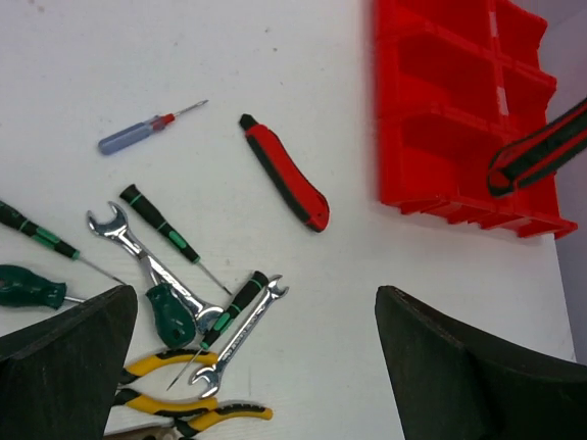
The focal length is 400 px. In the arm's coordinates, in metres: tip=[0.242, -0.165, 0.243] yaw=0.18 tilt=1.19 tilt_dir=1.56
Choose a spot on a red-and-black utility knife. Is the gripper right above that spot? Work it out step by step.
Red-and-black utility knife: pixel (543, 153)
Spot straight below the gripper: (148, 331)
Offset right in the picture ≈ 0.274 m
Offset up in the picture ≈ 0.138 m
Picture right, in the arm's axes = (cos(yaw), sin(yaw)) = (cos(0.18), sin(0.18)) = (0.984, 0.179)
Picture up, in the arm's axes = (-sin(yaw), cos(yaw)) = (-0.179, 0.984)
Move = offset right × picture right + offset up × picture up = 0.274 × (0.984, 0.179) + 0.138 × (-0.179, 0.984) = (0.245, 0.185) m
New position = tip + move = (0.242, -0.165) + (0.245, 0.185) = (0.487, 0.020) m
Length of the move = √(0.245² + 0.185²) = 0.307 m
Lined up (within 0.02 m)? 0.307 ≥ 0.02, so no
